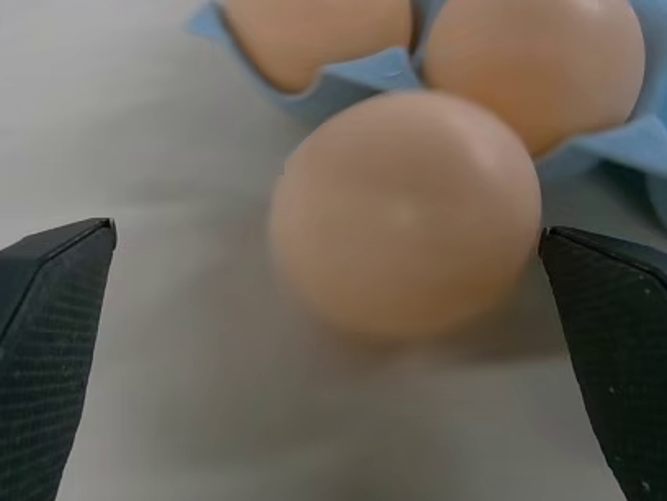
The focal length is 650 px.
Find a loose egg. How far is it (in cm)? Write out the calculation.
Position in the image: (406, 215)
Opposite edges: (270, 215), (540, 215)
Size in pixels = 540 - 270 = 270 px
Real size ~ 4.1 cm
Distance = focal length * real size / size in pixels = 650 * 4.1 / 270 = 9.9 cm
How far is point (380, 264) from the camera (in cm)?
9.2
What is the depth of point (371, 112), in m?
0.099
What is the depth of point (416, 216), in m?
0.090
